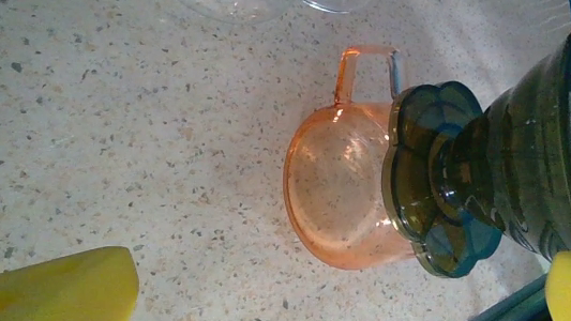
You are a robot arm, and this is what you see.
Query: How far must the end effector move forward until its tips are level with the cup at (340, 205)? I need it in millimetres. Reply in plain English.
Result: The remaining forward travel before the fingers are even with the cup at (340, 205) is 148 mm.
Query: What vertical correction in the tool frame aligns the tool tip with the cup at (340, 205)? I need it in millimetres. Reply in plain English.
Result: The gripper's vertical error to the cup at (340, 205), expressed in its own frame, is 100 mm down.
